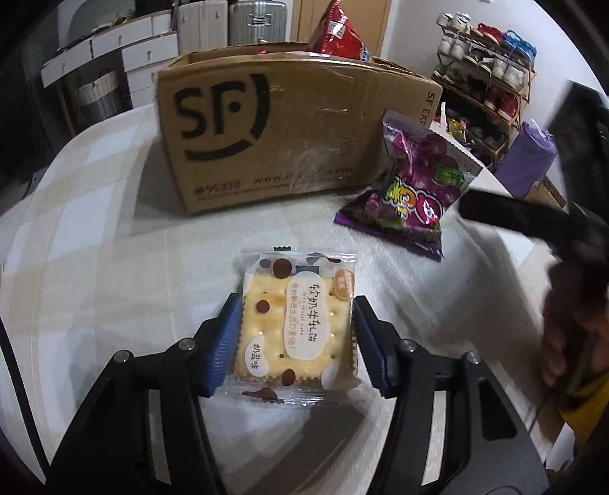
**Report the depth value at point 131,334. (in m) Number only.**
0.119

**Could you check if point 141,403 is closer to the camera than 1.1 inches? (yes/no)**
No

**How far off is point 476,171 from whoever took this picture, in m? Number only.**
0.121

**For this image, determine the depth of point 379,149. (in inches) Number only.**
6.9

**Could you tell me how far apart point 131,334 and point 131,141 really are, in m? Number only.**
0.288

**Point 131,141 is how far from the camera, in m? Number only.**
0.263

